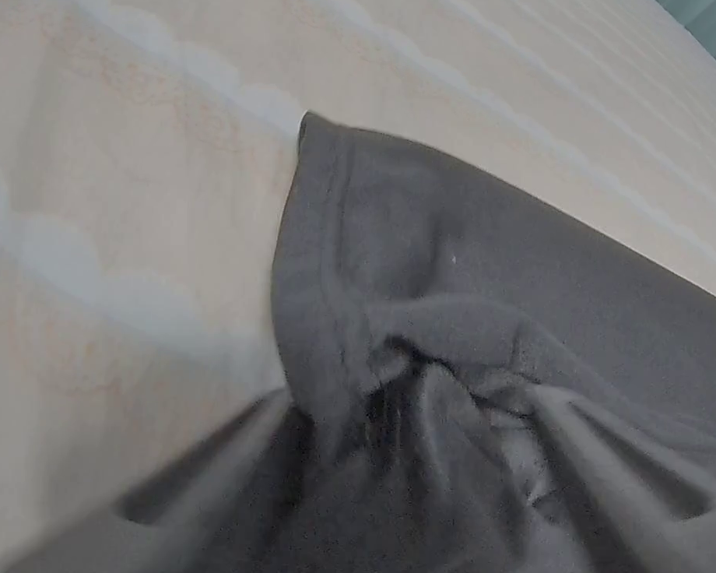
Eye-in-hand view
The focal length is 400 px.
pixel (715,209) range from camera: 25.8 cm
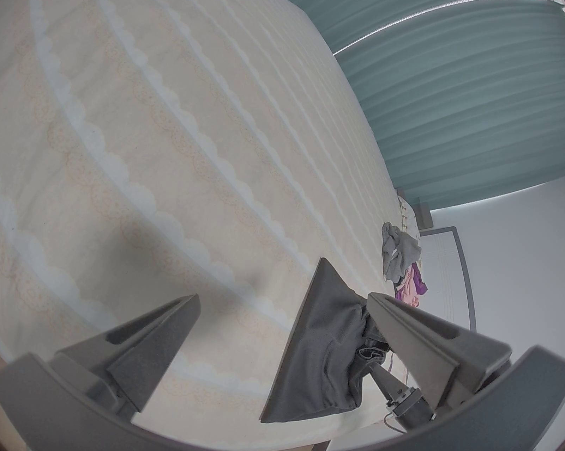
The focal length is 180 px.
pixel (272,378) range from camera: 16.4 cm
